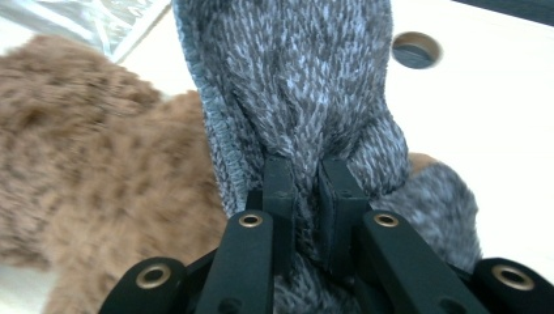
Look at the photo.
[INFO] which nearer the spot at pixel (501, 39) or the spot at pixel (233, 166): spot at pixel (233, 166)
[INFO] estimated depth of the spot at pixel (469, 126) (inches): 9.6
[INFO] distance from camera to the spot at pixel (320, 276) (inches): 3.6
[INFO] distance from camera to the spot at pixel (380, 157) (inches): 4.4
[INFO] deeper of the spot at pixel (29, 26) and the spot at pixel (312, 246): spot at pixel (29, 26)
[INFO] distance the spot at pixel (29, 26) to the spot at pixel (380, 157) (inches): 16.9
